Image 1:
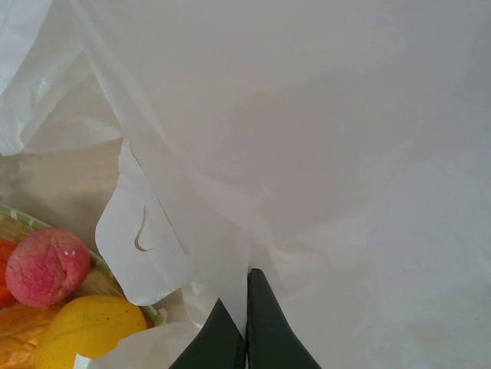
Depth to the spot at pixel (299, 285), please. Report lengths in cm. 26.1
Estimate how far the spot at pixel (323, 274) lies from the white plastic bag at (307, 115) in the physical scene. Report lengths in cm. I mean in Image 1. 14.2
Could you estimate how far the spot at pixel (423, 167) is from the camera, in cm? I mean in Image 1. 26.0
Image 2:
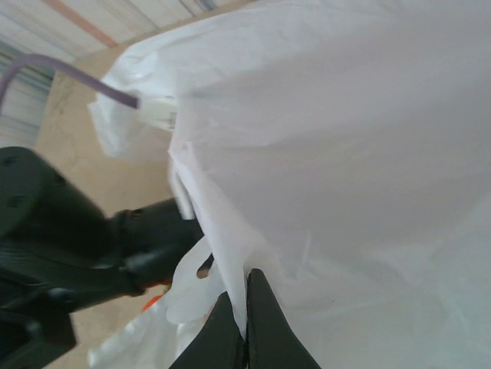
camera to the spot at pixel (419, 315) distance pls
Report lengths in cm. 22.4
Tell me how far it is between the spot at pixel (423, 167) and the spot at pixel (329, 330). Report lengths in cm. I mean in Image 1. 16.2
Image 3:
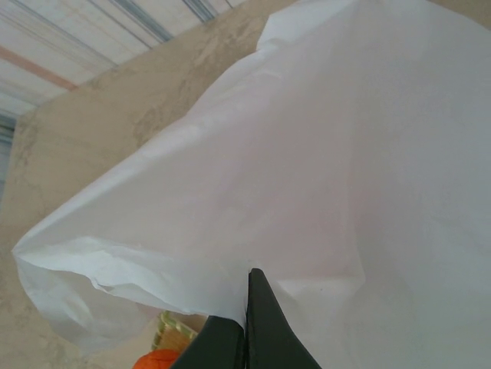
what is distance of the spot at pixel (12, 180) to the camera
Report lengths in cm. 68.1
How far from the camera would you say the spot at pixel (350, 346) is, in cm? 24.9
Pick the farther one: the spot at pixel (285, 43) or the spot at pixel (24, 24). spot at pixel (24, 24)
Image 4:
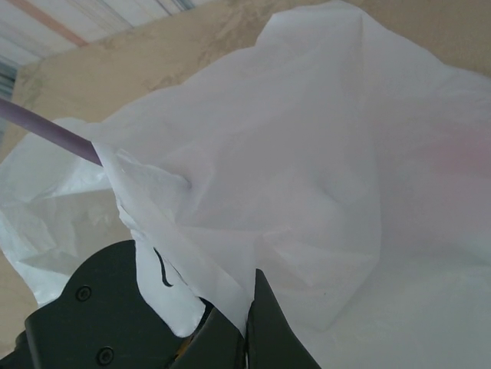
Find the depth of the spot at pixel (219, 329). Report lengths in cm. 6.3
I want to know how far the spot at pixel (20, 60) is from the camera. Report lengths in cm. 68.8
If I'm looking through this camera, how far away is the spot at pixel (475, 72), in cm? 29.1
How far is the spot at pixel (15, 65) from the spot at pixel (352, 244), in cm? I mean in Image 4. 83.9
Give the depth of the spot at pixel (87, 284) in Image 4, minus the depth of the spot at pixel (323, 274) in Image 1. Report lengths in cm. -16.5
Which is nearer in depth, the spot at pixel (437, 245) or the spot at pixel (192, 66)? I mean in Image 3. spot at pixel (437, 245)
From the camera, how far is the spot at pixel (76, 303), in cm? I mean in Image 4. 9.4
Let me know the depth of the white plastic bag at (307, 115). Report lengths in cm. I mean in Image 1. 27.5
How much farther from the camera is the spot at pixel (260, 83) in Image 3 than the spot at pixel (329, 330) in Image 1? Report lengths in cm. 4.1
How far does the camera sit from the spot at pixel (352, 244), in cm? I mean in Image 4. 28.2
